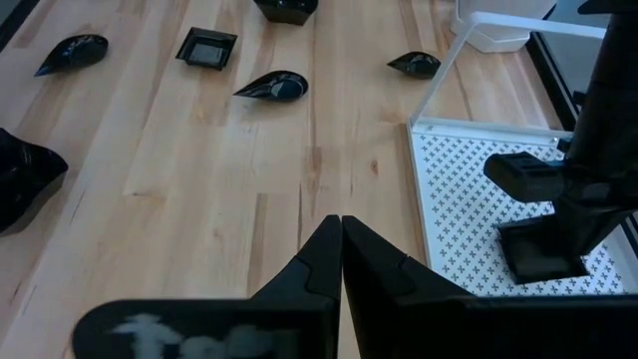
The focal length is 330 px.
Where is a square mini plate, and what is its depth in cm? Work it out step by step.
Location: (206, 46)
Edge pixels: (183, 44), (229, 53)
Apparent span = sqrt((229 - 183)^2 + (53 - 44)^2) = 47 px
Actual span ≈ 5.8 cm
Distance = focal length * actual span / apparent span = 330 * 5.8 / 47 = 40.7 cm
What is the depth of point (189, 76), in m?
0.402
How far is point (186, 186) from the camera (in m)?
0.327
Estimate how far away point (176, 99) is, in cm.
38.1
